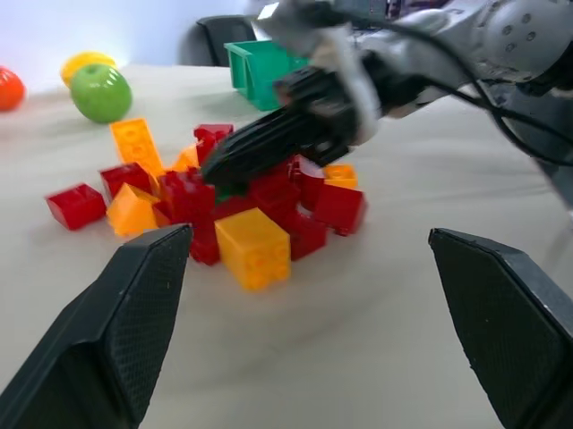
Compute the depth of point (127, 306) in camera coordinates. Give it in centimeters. Approx. 6.3 cm.
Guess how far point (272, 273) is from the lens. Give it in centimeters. Approx. 22.3 cm.
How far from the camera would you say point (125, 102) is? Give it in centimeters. Approx. 49.6 cm.
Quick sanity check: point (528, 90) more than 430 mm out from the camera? No.
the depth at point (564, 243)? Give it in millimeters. Approx. 272 mm.
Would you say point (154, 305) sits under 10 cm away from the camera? Yes.
